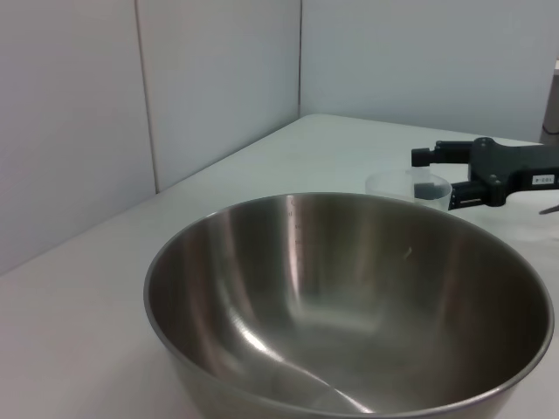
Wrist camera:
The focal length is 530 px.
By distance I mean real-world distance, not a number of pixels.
Euclidean the spot at (12, 201)–the spot at (500, 350)	39.4 centimetres
Euclidean the spot at (261, 383)–the spot at (516, 165)	30.0 centimetres
Euclidean the spot at (262, 178)–the spot at (464, 120)	38.1 centimetres
depth order the spot at (516, 165) vs the spot at (433, 280) - farther	the spot at (516, 165)
the spot at (262, 178) distance from viewpoint	66.3 centimetres
the spot at (12, 201) depth	45.9 centimetres
